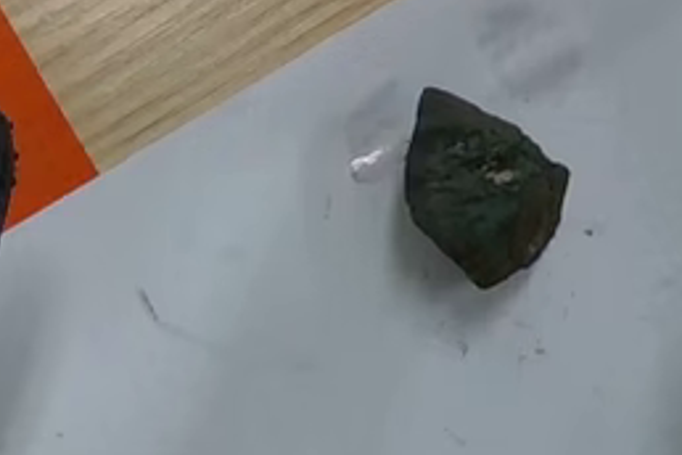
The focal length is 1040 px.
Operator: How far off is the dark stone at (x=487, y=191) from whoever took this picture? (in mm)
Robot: The depth is 143 millimeters.
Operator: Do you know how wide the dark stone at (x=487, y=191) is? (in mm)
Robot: 24 millimeters, roughly.
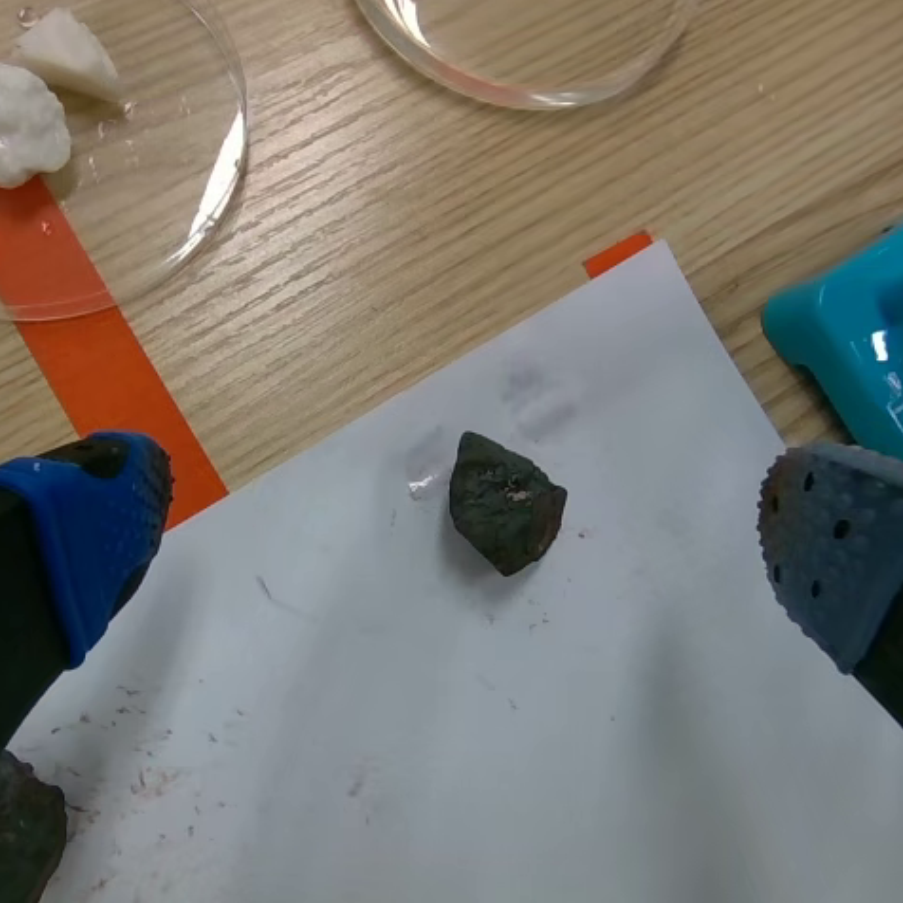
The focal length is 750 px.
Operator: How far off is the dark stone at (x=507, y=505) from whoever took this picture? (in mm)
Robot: The depth is 143 millimeters.
